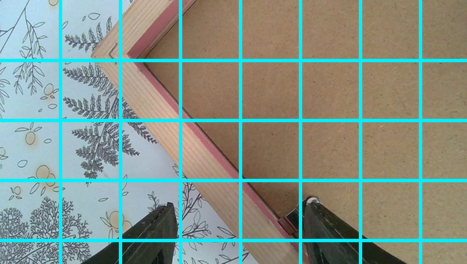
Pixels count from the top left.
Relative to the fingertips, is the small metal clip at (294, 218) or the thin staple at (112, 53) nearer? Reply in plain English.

Measured against the small metal clip at (294, 218) and the thin staple at (112, 53), the gripper tips sit closer to the small metal clip.

